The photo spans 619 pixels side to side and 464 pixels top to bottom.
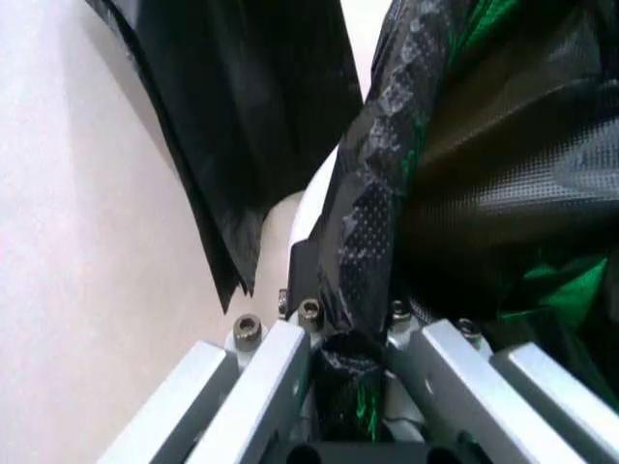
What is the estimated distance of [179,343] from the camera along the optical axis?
426mm

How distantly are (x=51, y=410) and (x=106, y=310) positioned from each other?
0.100 meters

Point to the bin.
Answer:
(309, 208)

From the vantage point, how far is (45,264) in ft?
1.084

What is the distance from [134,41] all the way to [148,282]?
0.224 m

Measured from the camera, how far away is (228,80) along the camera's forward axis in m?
0.336

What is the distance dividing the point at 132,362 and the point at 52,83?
0.829 feet

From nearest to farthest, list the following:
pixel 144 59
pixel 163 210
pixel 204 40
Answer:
pixel 144 59 < pixel 204 40 < pixel 163 210

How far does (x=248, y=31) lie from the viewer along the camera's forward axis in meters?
0.346

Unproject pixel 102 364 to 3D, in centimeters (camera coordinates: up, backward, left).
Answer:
(-11.8, -37.7, 24.9)

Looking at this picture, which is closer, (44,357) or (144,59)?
(144,59)

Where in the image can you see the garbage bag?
(377, 213)

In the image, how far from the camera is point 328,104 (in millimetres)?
392

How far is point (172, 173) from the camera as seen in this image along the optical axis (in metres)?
0.387

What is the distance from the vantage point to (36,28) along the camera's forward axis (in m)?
0.296

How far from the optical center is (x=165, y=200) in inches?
15.24

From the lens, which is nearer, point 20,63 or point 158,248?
point 20,63

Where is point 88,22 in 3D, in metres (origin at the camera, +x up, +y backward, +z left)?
(0.163, -0.317, 0.224)

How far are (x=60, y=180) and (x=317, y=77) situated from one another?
0.294 m
